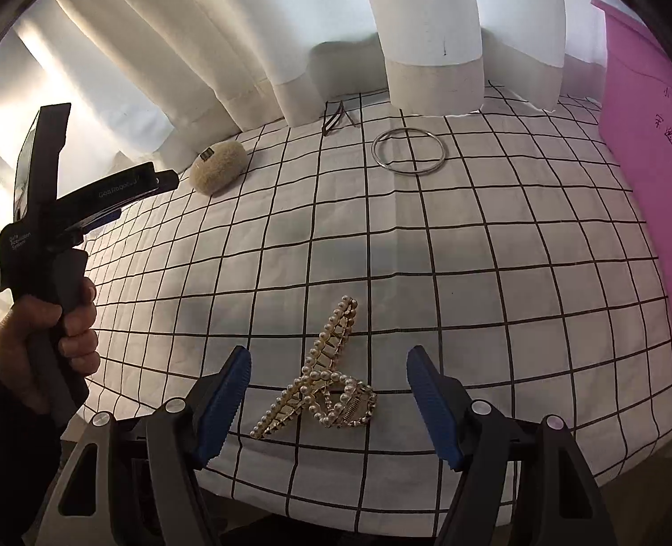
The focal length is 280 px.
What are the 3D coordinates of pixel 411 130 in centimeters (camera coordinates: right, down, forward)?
(8.2, -15.3, 25.8)

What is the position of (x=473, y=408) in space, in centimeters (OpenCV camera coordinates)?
(4.0, 3.9, 6.5)

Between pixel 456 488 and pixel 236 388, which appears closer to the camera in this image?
pixel 236 388

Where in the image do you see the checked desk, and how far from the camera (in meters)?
(507, 260), 0.172 meters

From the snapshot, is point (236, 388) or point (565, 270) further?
point (565, 270)

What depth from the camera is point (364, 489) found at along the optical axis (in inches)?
5.11

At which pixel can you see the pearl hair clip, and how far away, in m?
(317, 380), 0.148 m

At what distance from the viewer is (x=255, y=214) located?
265 millimetres

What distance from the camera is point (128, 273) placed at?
0.992ft

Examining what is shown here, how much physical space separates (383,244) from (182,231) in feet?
0.799

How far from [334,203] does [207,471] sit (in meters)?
0.255

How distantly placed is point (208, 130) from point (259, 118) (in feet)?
0.273

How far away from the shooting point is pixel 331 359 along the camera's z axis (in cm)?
17.1

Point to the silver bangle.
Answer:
(408, 152)

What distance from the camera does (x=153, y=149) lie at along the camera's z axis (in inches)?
12.50

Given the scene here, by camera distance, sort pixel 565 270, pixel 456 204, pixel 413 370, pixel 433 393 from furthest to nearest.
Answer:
pixel 456 204
pixel 565 270
pixel 413 370
pixel 433 393

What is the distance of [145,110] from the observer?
26.6 centimetres

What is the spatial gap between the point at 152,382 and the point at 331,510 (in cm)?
20.5

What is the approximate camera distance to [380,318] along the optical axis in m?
0.182

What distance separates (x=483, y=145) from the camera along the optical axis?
0.224 metres
